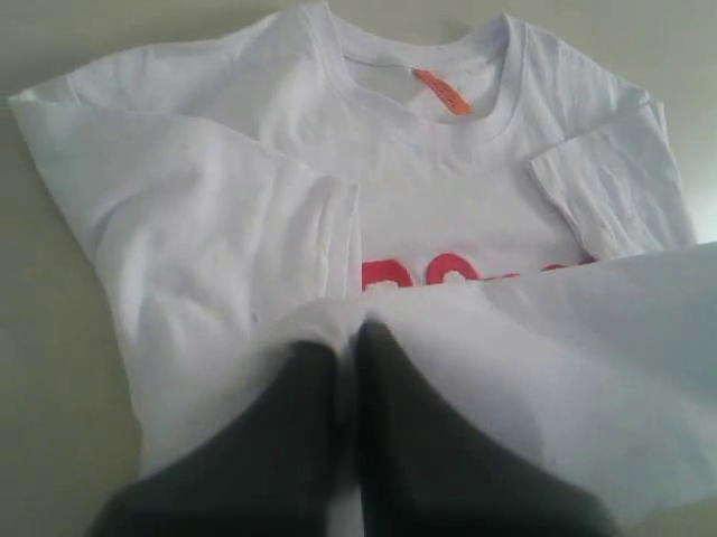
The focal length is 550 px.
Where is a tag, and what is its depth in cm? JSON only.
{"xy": [441, 88], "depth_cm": 38.1}
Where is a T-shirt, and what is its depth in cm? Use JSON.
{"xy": [205, 167], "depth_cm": 28.5}
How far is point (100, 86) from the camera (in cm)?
27.7
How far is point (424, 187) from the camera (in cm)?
34.7
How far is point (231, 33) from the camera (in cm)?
32.5
